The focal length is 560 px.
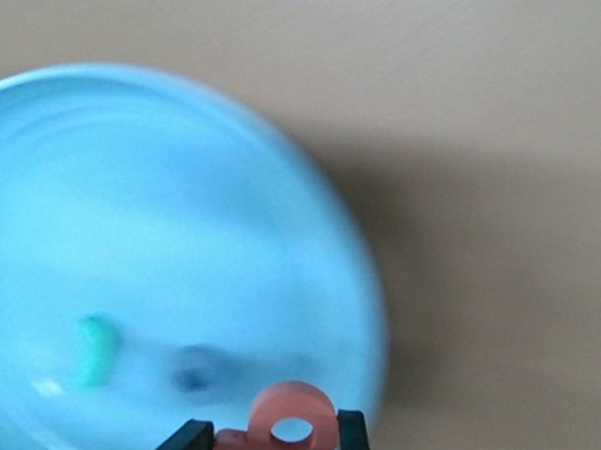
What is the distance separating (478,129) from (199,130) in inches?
3.79

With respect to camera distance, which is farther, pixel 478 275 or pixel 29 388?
pixel 29 388

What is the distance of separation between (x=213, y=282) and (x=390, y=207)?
0.236ft

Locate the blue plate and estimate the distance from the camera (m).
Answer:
(10, 196), 0.214 m

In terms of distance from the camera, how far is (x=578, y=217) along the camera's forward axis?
19.5 cm

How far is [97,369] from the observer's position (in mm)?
228

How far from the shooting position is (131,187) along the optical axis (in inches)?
8.20

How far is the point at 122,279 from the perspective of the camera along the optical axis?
21.9cm

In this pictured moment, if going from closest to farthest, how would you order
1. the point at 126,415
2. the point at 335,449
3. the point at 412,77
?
the point at 335,449
the point at 412,77
the point at 126,415

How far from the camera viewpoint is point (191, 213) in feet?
0.68

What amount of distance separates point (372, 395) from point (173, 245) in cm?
9.8

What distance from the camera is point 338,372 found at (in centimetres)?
20.9

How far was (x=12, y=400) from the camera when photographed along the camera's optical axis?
0.24 metres

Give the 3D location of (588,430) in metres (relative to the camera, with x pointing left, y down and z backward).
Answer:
(-0.111, 0.079, -0.213)

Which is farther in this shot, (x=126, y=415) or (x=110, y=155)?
(x=126, y=415)

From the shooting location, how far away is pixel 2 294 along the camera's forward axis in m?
0.23

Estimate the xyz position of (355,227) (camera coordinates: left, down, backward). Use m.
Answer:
(-0.020, 0.001, -0.206)

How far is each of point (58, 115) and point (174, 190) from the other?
0.157 feet
